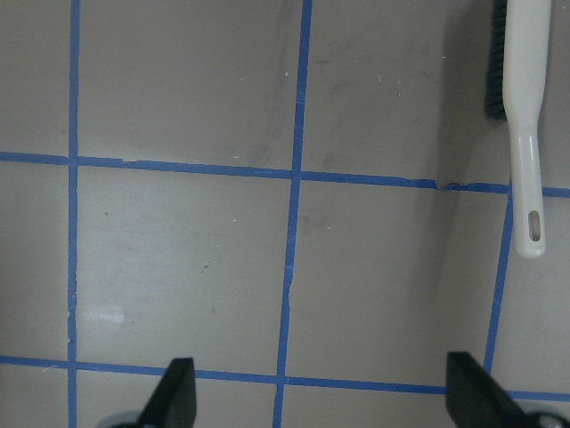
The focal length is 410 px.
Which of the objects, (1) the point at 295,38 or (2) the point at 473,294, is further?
(2) the point at 473,294

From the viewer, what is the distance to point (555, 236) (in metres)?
0.459

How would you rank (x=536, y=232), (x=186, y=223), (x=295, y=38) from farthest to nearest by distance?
(x=186, y=223)
(x=295, y=38)
(x=536, y=232)

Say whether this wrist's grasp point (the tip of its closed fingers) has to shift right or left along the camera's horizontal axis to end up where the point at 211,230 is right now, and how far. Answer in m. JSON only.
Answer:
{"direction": "left", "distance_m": 0.096}

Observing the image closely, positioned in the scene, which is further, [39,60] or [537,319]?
[537,319]

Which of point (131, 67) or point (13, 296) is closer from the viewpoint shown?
point (131, 67)

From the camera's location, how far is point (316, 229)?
0.460 meters

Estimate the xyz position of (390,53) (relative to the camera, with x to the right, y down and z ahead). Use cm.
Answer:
(10.9, -17.0, 43.3)

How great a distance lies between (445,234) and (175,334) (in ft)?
1.075

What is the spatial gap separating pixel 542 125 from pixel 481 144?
0.068 meters

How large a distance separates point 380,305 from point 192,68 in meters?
0.333

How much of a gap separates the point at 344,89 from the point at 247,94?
0.339 ft

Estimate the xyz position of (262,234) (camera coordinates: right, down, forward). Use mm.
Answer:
(-27, 21, 461)

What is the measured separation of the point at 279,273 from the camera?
1.535 feet

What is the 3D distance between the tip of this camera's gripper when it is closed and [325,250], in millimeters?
305

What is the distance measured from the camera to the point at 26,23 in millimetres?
432

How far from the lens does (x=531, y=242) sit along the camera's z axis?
0.366 meters

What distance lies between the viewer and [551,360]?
1.575 feet

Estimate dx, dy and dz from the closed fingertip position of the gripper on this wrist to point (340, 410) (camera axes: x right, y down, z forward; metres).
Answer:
(0.053, 0.174, 0.331)

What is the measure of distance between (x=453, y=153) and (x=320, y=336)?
25.3 cm

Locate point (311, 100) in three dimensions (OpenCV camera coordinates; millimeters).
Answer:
(27, -123, 441)

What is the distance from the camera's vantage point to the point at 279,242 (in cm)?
46.3

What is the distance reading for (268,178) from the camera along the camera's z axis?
45.3 centimetres

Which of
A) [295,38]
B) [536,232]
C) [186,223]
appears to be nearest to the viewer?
[536,232]

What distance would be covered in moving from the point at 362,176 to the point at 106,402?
0.403 m

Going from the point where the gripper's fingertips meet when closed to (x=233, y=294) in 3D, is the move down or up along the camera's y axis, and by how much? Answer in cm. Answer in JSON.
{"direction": "down", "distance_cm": 3.2}

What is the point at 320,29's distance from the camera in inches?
16.95
